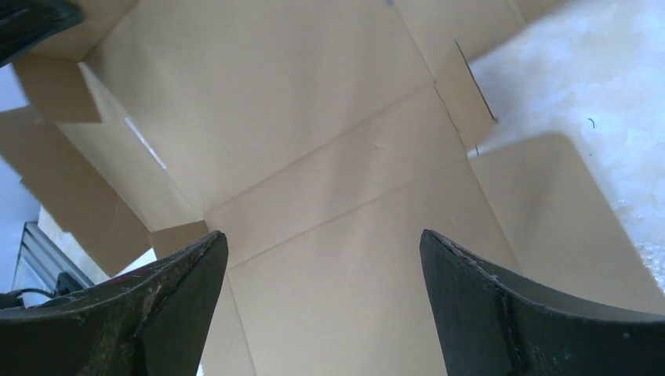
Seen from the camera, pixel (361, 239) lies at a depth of 277 mm.
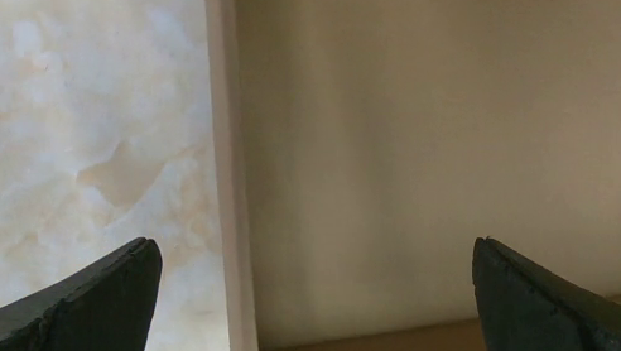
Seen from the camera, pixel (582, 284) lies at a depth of 294 mm.
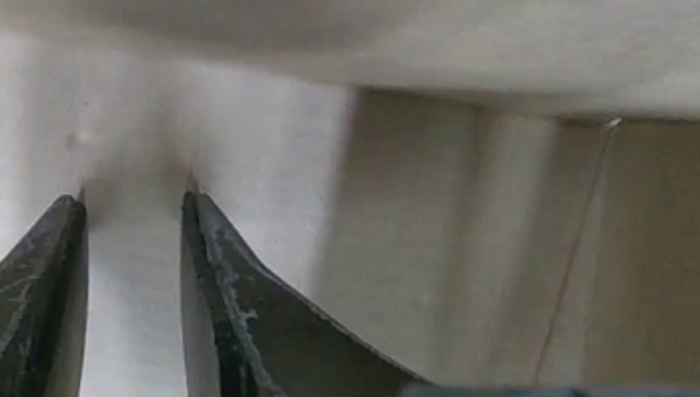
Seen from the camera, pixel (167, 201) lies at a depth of 153 mm.
